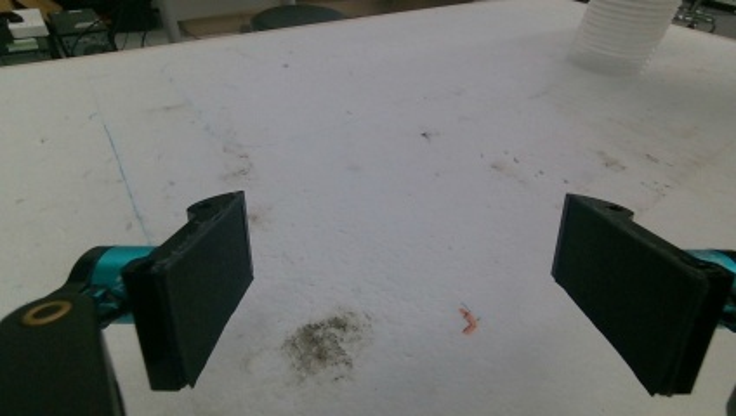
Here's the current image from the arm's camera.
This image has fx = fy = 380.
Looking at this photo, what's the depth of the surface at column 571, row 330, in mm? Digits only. 143
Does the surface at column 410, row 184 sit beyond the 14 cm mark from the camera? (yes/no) yes
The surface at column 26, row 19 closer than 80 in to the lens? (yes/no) yes
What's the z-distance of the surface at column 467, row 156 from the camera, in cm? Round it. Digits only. 23
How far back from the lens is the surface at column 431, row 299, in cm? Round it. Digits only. 15
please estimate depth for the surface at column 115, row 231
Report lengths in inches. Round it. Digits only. 7
